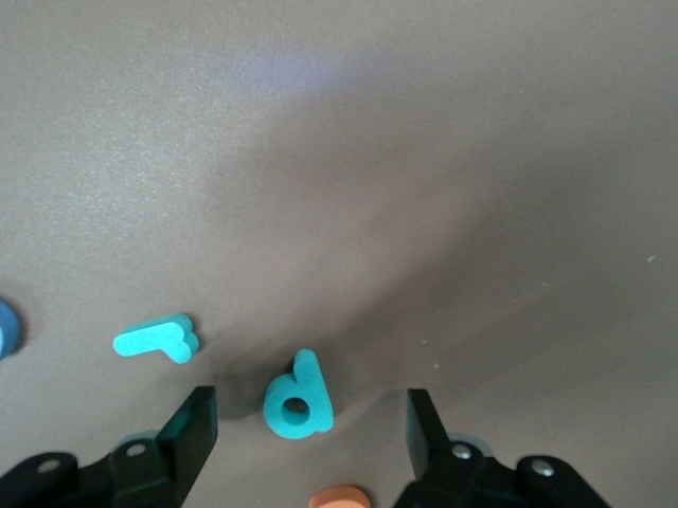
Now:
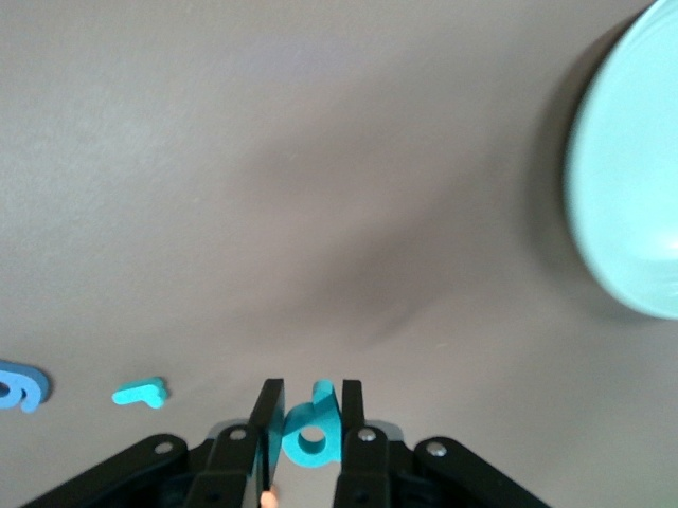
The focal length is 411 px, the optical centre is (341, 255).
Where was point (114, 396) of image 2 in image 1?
[117, 342]
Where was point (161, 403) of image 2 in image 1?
[189, 355]
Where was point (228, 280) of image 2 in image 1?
[294, 142]
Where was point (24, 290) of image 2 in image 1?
out of view
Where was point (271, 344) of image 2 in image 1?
[365, 258]
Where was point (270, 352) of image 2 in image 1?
[363, 273]
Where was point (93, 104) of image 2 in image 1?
out of view
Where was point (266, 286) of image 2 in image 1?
[358, 152]
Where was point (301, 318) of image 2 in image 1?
[415, 211]
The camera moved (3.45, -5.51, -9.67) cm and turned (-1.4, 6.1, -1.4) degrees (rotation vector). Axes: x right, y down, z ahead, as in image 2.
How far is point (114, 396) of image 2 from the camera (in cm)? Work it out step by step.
Same point in image 1: (117, 342)
Lens distortion: small
With the camera's turn undone = (117, 342) rotated by (1.4, -6.1, 1.4) degrees = (56, 331)
Shift in y = 331 - 396 = -65 px
Pixels from centre = 331 - 255 = 76 px
Depth = (focal length * move down - pixels from centre * move ahead) / shift = (411 * (-5.51) - 76 * (-9.67)) / (-65) = (-2264.61 - (-734.92)) / (-65) = -1529.69 / (-65) = 23.5 cm
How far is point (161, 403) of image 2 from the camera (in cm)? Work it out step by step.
Same point in image 1: (189, 355)
Lens distortion: small
With the camera's turn undone = (189, 355) rotated by (1.4, -6.1, 1.4) degrees = (136, 344)
Shift in y = 344 - 403 = -59 px
Pixels from centre = 344 - 255 = 89 px
Depth = (focal length * move down - pixels from centre * move ahead) / shift = (411 * (-5.51) - 89 * (-9.67)) / (-59) = (-2264.61 - (-860.63)) / (-59) = -1403.98 / (-59) = 23.8 cm
